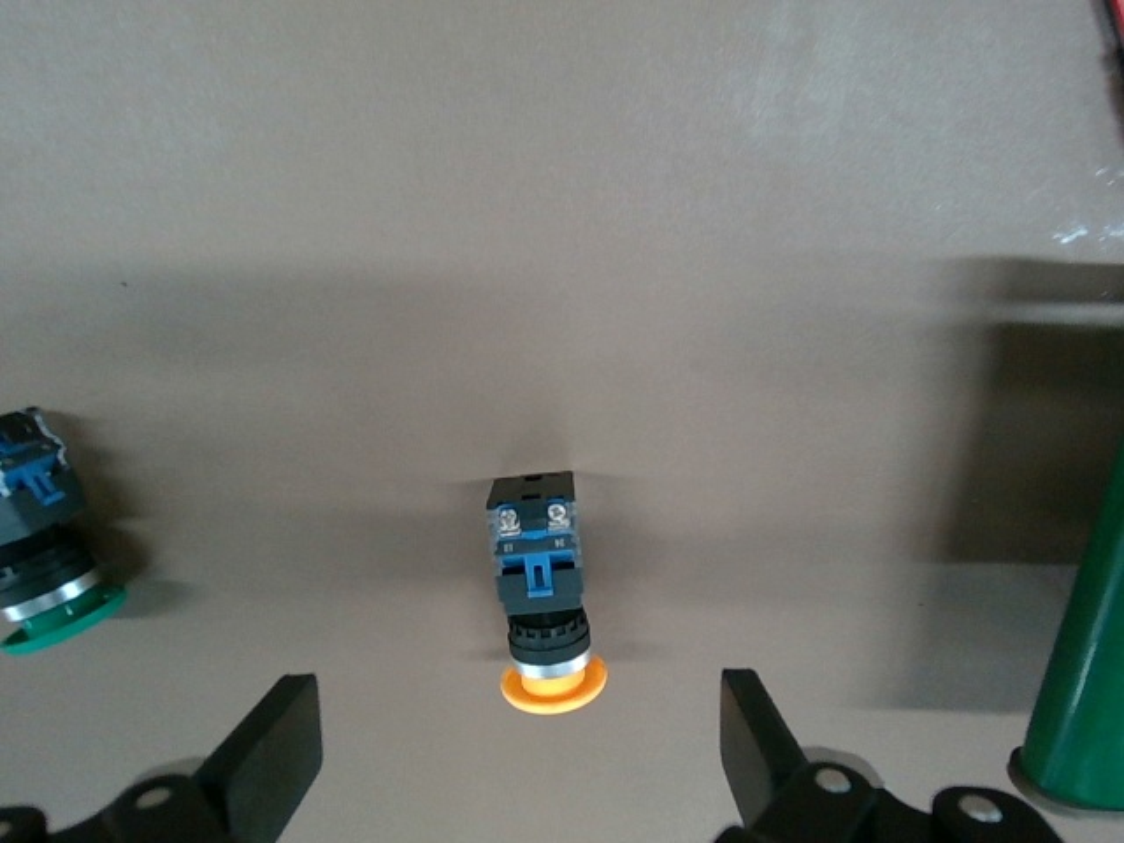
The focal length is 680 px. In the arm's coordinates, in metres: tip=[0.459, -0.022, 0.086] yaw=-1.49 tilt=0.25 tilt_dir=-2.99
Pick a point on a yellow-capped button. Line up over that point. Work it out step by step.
Yellow-capped button: pixel (540, 594)
Spot straight below the gripper: (532, 556)
Gap right in the picture: about 0.003 m
Gap up in the picture: about -0.013 m
Picture right, in the arm's axes = (cos(yaw), sin(yaw)) = (cos(-1.49), sin(-1.49)) = (0.081, -0.997)
Picture up, in the arm's axes = (-sin(yaw), cos(yaw)) = (0.997, 0.081)
Move = gap right * picture right + gap up * picture up = 0.003 * (0.081, -0.997) + (-0.013) * (0.997, 0.081) = (-0.013, -0.004) m
Goal = tip + move = (0.459, -0.022) + (-0.013, -0.004) = (0.446, -0.026) m
Distance to move = sqrt((-0.013)^2 + (-0.004)^2) = 0.014 m
Lined up before the move (within 0.02 m)? 0.014 < 0.02, so yes
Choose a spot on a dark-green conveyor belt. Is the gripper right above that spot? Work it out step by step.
Dark-green conveyor belt: pixel (1075, 703)
Spot straight below the gripper: (532, 556)
Gap right in the picture: about 0.170 m
Gap up in the picture: about -0.042 m
Picture right, in the arm's axes = (cos(yaw), sin(yaw)) = (cos(-1.49), sin(-1.49)) = (0.081, -0.997)
Picture up, in the arm's axes = (-sin(yaw), cos(yaw)) = (0.997, 0.081)
Move = gap right * picture right + gap up * picture up = 0.170 * (0.081, -0.997) + (-0.042) * (0.997, 0.081) = (-0.028, -0.173) m
Goal = tip + move = (0.459, -0.022) + (-0.028, -0.173) = (0.431, -0.195) m
Distance to move = sqrt((-0.028)^2 + (-0.173)^2) = 0.175 m
Lined up (within 0.02 m)? 0.175 >= 0.02, so no
